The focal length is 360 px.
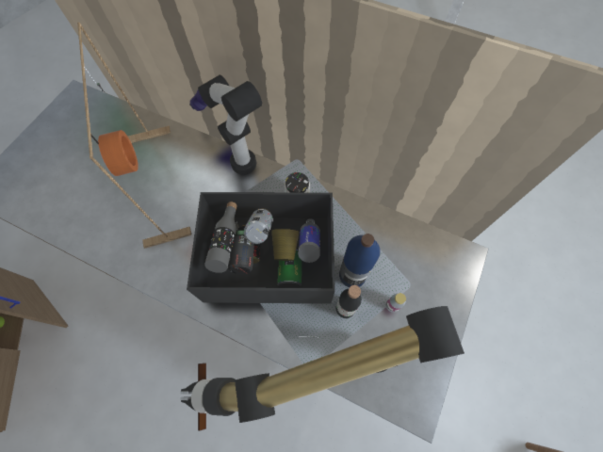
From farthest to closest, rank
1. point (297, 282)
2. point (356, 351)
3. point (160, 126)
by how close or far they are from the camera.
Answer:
point (160, 126) > point (297, 282) > point (356, 351)

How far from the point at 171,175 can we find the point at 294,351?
75.9cm

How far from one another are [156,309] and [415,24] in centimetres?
166.5

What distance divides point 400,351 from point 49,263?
6.717 feet

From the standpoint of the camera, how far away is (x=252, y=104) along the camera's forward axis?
35.61 inches

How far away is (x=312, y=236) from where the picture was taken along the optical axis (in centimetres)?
107.5

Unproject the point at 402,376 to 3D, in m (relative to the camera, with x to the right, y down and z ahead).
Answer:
(0.291, 0.432, 1.030)

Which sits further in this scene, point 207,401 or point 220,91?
point 220,91

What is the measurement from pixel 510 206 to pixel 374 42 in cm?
69.7

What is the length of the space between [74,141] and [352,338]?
125.6cm

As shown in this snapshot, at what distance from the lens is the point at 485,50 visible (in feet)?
2.554

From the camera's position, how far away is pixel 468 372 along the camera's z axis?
168.3cm

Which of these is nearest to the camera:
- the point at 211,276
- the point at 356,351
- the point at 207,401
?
the point at 356,351

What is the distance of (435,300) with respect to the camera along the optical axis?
1115 millimetres

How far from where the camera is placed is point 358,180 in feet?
4.735

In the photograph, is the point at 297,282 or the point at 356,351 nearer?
the point at 356,351

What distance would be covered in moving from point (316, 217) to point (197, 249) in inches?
16.22

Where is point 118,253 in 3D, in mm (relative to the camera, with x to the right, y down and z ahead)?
(-609, 92, 1191)

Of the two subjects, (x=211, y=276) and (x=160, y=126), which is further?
(x=160, y=126)

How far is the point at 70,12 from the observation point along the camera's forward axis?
1349 millimetres

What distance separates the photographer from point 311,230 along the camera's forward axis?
1.106 m

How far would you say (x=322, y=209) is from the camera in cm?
117.1

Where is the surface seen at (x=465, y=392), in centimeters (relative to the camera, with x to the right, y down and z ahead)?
(75.6, 76.5, 164.9)
